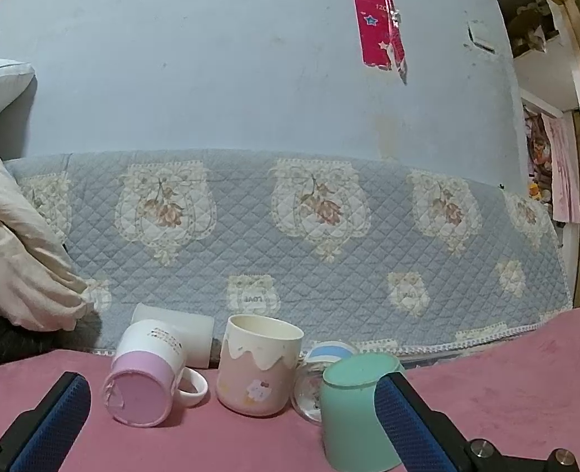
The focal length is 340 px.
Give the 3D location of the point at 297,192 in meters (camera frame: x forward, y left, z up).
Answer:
(0.641, -0.016, 0.081)

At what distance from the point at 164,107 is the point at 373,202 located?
0.49 meters

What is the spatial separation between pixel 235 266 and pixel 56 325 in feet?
1.03

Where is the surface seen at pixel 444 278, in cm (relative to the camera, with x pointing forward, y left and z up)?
(64.1, -31.5, -7.7)

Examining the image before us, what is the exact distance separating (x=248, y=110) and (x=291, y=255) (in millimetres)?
344

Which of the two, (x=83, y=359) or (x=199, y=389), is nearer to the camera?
(x=199, y=389)

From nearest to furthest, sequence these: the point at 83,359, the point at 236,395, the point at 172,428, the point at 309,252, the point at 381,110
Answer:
the point at 172,428 → the point at 236,395 → the point at 83,359 → the point at 309,252 → the point at 381,110

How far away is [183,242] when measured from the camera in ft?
1.93

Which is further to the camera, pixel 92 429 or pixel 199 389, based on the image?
pixel 199 389

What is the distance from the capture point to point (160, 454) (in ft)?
0.72

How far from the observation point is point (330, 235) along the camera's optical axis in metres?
0.63

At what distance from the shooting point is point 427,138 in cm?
78.7

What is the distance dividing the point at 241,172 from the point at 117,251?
0.28 metres

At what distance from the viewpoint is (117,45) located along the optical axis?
0.67 m

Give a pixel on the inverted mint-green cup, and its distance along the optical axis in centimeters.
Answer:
[353,423], 25.0 centimeters

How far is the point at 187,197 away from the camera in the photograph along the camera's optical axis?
61.1 cm

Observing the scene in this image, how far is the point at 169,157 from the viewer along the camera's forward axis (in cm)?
63.2

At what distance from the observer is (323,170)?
66.3 cm
